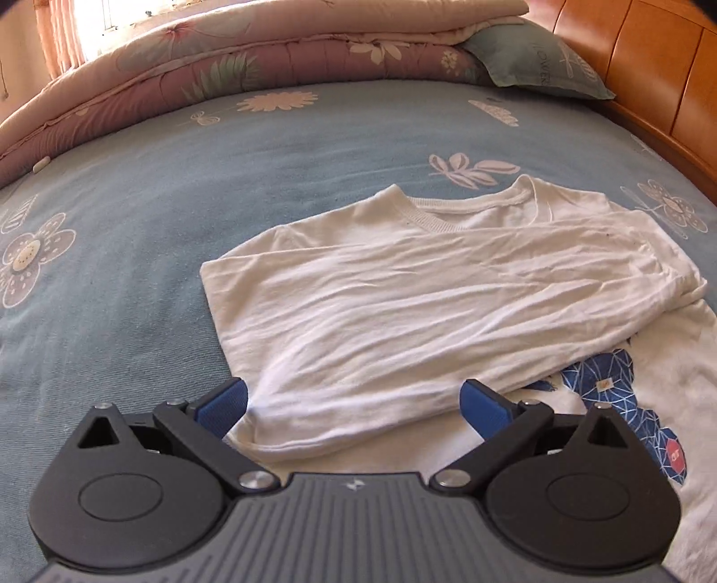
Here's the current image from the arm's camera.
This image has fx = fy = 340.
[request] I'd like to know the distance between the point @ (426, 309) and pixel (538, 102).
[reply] 74.3 cm
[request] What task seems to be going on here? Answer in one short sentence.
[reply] The gripper seems to be folding a white shirt on a bed.
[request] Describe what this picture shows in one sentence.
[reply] A two-fingered gripper with blue pads is held over a partly folded white shirt on a bed with a blue-grey floral cover, with rolled-up bedding and a pillow behind it.
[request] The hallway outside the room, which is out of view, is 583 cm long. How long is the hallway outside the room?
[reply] 583 cm
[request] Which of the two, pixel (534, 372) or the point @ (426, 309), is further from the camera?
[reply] the point @ (426, 309)
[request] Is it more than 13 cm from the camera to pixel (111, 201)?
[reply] yes
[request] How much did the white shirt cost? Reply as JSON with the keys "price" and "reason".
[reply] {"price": null, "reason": "The photo doesn't show what the shirt cost."}
